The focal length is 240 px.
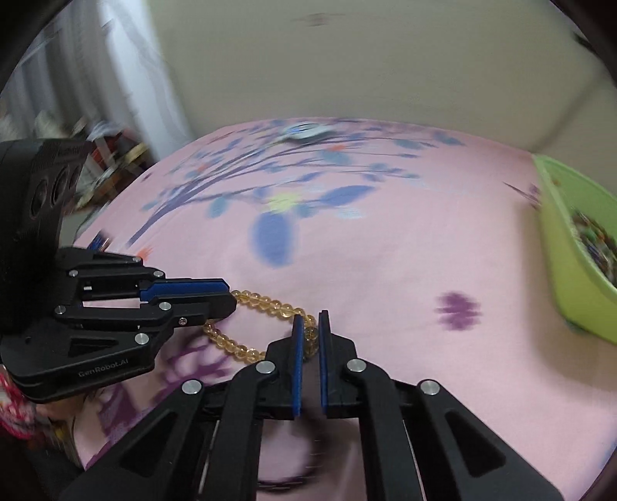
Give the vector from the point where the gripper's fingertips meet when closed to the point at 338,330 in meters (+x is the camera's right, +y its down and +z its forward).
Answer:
(0.014, 0.001, -0.002)

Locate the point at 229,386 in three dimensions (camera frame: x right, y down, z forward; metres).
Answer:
(-0.026, 0.041, 0.067)

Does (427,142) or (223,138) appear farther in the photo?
(223,138)

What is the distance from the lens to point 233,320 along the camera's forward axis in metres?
0.14

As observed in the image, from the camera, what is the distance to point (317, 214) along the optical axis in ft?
0.66

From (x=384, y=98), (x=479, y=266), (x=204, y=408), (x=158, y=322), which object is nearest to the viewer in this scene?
(x=204, y=408)

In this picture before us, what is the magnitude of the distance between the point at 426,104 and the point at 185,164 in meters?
0.46

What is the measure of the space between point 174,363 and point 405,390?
0.14 metres

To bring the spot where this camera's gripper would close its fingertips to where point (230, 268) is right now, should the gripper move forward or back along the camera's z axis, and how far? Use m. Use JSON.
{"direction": "forward", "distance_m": 0.048}

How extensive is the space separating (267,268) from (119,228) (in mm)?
318

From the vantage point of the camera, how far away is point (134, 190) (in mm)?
412

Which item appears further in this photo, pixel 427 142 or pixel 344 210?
pixel 427 142

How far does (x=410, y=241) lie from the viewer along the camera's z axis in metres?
0.16

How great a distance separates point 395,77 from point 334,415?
1.376 ft

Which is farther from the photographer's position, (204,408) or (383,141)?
(383,141)

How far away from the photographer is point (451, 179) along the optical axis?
20.7 cm

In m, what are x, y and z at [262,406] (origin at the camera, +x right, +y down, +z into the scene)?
(-0.015, 0.045, 0.063)

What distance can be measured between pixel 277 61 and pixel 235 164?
0.26m

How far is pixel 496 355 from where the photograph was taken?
92 mm

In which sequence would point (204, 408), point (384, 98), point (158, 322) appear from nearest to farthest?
point (204, 408) < point (158, 322) < point (384, 98)

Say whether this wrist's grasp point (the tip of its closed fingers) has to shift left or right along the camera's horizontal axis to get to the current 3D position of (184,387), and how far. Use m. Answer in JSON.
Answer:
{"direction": "left", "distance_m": 0.042}

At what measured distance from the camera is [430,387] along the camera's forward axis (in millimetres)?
61

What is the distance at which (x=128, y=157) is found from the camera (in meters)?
0.54

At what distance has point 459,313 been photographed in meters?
0.12

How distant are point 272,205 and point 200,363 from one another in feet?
0.51

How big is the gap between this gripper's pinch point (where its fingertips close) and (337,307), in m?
0.02

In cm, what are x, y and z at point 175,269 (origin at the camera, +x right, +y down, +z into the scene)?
(-12.3, 0.7, 19.1)
